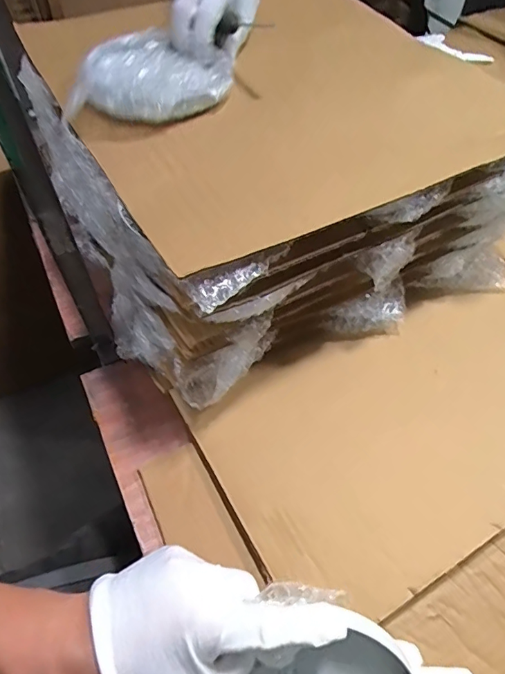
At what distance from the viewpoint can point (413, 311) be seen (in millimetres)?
497

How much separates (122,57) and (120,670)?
47.8 cm

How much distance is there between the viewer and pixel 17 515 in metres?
1.010

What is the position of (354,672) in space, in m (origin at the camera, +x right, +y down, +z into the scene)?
(0.063, 0.207, 0.282)

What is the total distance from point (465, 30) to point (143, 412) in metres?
0.954

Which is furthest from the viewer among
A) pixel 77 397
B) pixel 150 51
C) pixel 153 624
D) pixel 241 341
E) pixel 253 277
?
pixel 77 397

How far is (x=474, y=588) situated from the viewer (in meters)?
0.360

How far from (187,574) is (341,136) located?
1.415 feet

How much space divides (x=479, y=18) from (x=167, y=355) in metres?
0.968

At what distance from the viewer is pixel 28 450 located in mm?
1067

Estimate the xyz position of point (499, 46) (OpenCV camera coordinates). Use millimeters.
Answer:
(450, -531, 835)

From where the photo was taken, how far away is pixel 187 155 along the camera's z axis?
416 millimetres

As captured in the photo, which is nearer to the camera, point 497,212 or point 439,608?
point 439,608

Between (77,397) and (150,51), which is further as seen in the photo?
(77,397)

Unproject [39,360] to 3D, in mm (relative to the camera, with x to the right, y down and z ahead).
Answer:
(-532, 60, 1144)

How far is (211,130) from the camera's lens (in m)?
0.426

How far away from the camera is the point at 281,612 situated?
0.253m

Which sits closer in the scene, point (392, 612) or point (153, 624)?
point (153, 624)

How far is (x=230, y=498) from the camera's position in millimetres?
387

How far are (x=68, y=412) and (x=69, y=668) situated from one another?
922 millimetres

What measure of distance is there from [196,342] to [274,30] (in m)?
0.388

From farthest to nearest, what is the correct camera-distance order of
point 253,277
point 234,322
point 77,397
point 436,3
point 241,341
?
1. point 436,3
2. point 77,397
3. point 241,341
4. point 234,322
5. point 253,277

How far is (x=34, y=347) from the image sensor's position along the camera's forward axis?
111.0 cm
